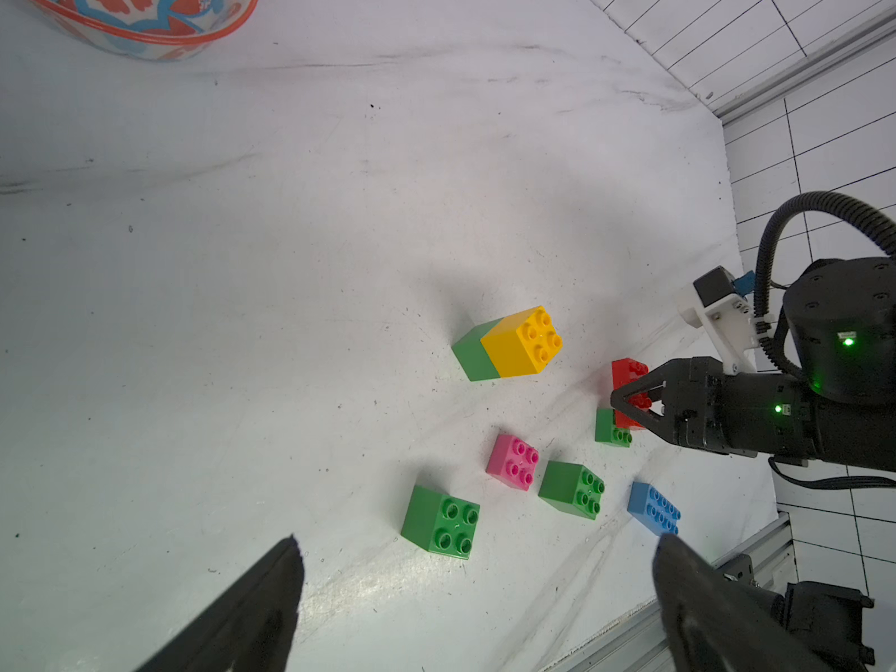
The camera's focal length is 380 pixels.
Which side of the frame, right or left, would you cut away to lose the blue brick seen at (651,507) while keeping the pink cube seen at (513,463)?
right
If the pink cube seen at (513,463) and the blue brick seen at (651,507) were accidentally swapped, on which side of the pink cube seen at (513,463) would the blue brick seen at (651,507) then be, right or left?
left
